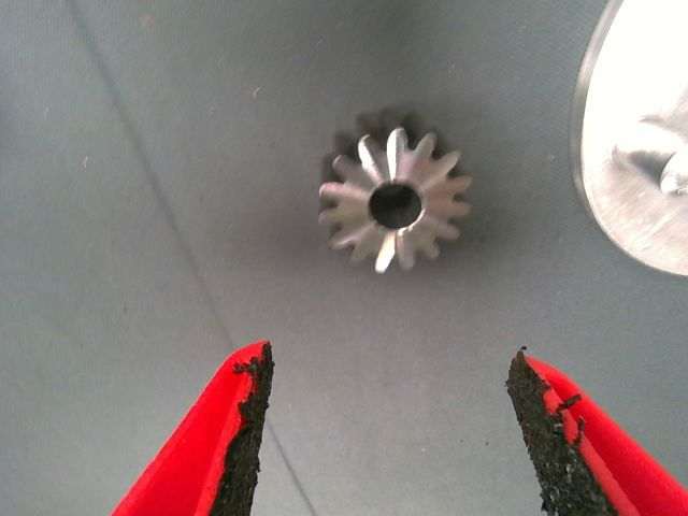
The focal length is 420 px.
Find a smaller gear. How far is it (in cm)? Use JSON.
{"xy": [395, 201], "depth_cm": 12.7}
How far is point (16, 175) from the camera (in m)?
0.135
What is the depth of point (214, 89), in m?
0.123
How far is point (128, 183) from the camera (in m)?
0.138
